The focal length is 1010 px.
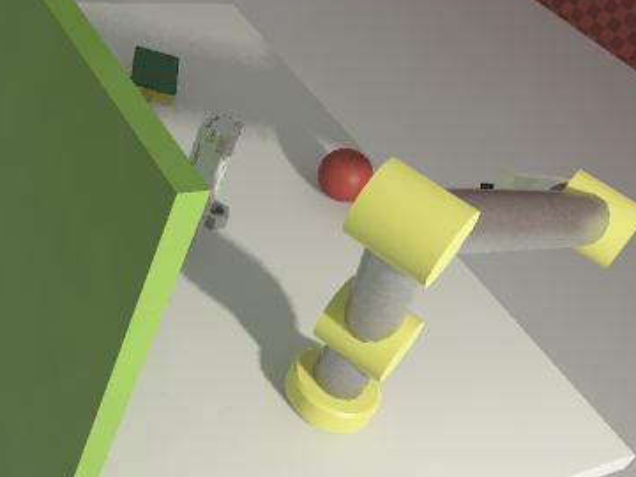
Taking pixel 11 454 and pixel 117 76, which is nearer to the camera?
pixel 117 76

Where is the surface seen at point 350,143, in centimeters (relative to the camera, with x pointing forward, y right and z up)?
(167.7, 5.2, 15.4)

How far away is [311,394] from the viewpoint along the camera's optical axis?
1.154 meters

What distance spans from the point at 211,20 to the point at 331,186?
510 mm

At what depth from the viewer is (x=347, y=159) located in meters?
1.492

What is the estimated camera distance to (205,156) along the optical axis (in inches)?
47.98

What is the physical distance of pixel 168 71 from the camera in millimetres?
1590

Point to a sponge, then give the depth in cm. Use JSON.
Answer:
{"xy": [154, 75], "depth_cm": 156.7}

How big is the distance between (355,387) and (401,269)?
0.267 m

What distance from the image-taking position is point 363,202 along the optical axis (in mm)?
913

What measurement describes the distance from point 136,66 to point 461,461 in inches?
30.76

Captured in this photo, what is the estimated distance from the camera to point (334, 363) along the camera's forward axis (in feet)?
3.749

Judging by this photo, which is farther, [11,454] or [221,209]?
[221,209]

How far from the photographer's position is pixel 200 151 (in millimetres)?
1218

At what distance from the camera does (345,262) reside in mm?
1428

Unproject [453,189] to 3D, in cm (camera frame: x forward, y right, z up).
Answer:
(98.2, 12.5, 4.5)

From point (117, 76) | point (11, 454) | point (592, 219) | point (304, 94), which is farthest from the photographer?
point (304, 94)

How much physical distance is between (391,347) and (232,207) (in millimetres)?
420
